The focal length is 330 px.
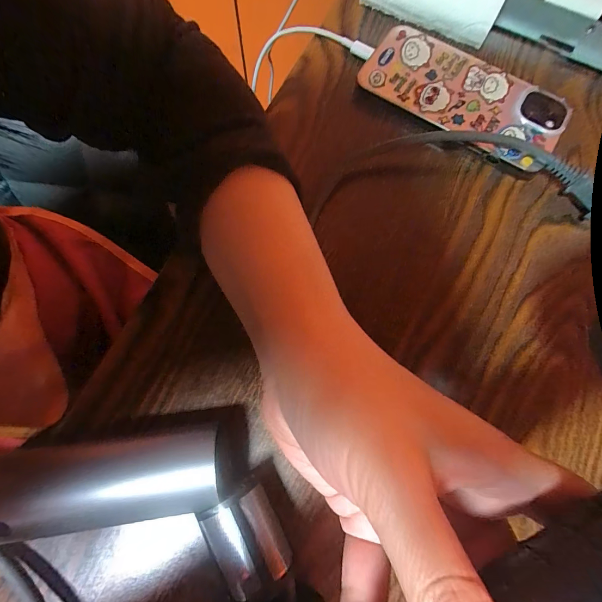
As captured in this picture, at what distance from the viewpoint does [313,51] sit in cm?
23.9

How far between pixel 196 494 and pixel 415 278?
167mm

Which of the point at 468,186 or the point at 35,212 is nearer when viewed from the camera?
the point at 468,186

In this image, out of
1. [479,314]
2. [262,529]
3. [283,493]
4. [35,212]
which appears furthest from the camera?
[35,212]

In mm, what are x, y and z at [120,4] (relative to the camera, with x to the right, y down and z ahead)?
(-98, -160, 177)

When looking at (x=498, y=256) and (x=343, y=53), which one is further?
(x=343, y=53)

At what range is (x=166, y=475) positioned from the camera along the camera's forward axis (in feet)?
0.49

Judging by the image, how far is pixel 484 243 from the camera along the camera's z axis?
21.4 centimetres

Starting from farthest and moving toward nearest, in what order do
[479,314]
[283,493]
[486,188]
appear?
1. [486,188]
2. [479,314]
3. [283,493]

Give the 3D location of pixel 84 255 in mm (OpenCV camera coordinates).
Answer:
(-222, -47, 337)

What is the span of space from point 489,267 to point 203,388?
0.19 m

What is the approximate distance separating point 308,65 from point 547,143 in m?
0.17

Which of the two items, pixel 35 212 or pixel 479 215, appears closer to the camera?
pixel 479 215

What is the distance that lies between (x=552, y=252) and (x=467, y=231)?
0.06 m

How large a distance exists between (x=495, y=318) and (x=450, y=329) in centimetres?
2.9

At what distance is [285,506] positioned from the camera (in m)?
0.17

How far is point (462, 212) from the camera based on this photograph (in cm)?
21.9

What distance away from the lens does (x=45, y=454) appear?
15.5 cm

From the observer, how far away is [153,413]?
0.18 metres

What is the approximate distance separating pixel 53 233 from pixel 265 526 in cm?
33.2

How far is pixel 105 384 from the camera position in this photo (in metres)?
0.18

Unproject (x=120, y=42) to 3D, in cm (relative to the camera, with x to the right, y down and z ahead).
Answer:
(-11.1, -15.9, 20.2)

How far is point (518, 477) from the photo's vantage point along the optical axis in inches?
3.79
